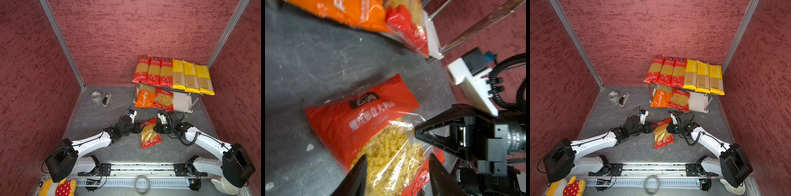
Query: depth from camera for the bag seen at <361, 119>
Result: Roughly 0.160m
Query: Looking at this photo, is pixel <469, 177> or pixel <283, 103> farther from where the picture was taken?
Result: Pixel <469, 177>
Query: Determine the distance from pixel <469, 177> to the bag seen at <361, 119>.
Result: Roughly 0.370m
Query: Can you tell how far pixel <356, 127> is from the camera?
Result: Roughly 0.155m
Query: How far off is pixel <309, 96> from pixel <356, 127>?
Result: Roughly 0.099m
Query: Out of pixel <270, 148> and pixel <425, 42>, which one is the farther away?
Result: Pixel <425, 42>
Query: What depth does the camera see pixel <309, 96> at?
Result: Roughly 0.181m
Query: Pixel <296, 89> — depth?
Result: Roughly 0.174m
